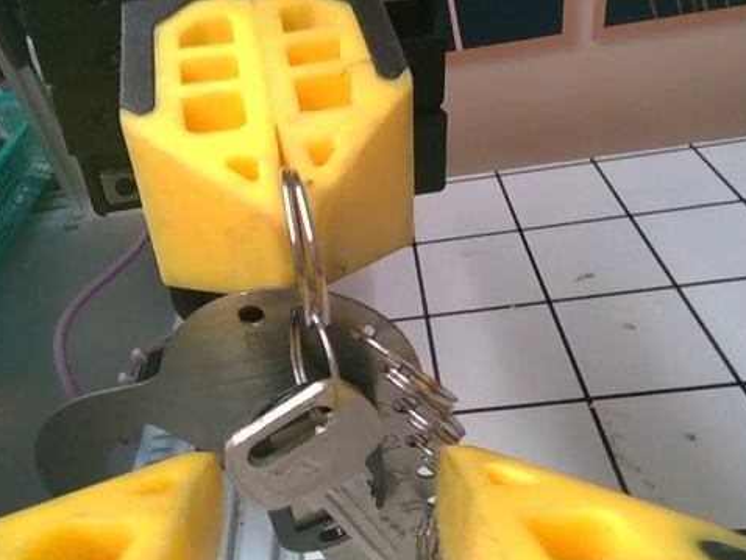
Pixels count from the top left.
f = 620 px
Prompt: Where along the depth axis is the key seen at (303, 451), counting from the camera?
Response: 3.9 inches.

